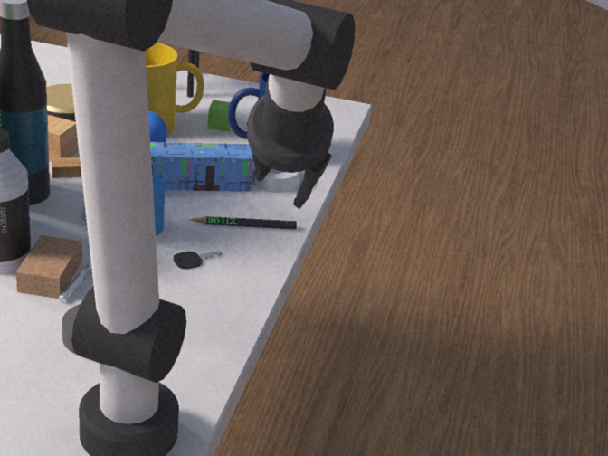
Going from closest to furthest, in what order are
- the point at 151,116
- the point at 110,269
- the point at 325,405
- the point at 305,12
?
the point at 110,269
the point at 305,12
the point at 151,116
the point at 325,405

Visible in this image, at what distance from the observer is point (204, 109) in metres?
1.430

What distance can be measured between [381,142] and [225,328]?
1857mm

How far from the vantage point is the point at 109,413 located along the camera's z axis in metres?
0.836

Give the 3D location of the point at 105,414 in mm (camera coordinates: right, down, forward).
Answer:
(-160, 150, 840)

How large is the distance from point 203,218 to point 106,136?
19.57 inches

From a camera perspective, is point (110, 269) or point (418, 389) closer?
point (110, 269)

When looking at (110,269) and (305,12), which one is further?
(305,12)

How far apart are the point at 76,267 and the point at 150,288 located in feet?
1.049

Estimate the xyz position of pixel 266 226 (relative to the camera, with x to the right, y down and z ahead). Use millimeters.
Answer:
(-42, -2, 1176)

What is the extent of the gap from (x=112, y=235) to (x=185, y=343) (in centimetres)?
28.2

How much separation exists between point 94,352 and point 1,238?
28.3 centimetres

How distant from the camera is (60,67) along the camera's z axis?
4.932 ft

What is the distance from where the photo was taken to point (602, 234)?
250.8 cm

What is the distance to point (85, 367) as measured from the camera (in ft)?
3.095

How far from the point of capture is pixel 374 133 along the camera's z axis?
286.2 cm

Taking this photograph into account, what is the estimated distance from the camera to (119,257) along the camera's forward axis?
0.739m

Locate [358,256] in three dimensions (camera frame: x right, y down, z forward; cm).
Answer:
(12.1, 6.3, 232.2)

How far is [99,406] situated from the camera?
850 mm

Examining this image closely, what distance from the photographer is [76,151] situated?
1288 millimetres

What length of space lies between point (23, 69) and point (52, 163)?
0.162 meters

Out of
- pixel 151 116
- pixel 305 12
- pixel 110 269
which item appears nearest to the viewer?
pixel 110 269
